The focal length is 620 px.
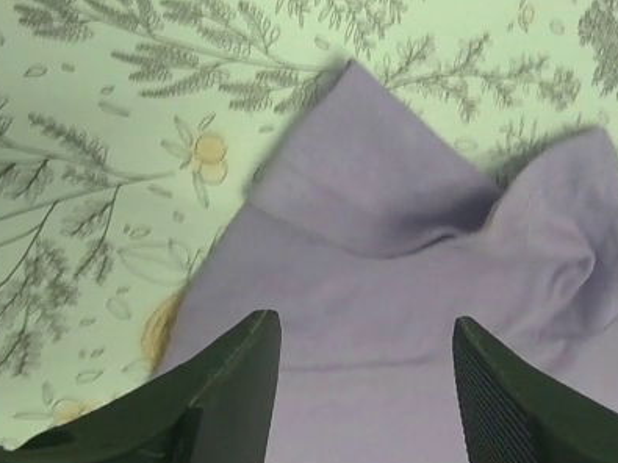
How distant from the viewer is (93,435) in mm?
78

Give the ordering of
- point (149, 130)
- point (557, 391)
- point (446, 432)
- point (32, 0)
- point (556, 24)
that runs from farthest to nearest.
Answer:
point (446, 432)
point (556, 24)
point (149, 130)
point (32, 0)
point (557, 391)

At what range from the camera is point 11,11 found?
0.19m

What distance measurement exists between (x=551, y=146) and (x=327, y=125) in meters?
0.11

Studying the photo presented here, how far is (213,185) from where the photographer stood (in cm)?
22.1

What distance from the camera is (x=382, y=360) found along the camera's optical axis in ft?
0.88

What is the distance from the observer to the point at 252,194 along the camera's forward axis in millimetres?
227

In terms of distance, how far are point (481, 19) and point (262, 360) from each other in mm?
173

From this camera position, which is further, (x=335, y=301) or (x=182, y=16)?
(x=335, y=301)

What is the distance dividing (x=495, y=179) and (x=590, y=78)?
0.206 feet

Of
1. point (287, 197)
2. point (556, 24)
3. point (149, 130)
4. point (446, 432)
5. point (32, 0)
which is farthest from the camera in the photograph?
point (446, 432)

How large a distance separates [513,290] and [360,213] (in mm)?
93

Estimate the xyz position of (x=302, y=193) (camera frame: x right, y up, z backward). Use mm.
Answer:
(-2, 14, -229)

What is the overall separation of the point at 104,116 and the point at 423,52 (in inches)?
4.61

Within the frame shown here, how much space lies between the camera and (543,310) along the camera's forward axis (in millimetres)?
294

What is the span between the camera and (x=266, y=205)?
0.751ft

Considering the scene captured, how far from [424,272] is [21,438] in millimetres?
167

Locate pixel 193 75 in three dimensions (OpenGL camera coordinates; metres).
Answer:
(-0.038, 0.051, -0.208)

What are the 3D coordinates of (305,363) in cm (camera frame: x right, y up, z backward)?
(-0.1, -5.5, -25.6)

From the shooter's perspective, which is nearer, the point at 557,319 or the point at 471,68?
the point at 471,68

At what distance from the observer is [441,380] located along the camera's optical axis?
28.5 centimetres

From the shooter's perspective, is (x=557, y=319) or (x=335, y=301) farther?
(x=557, y=319)

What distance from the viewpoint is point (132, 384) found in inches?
9.16
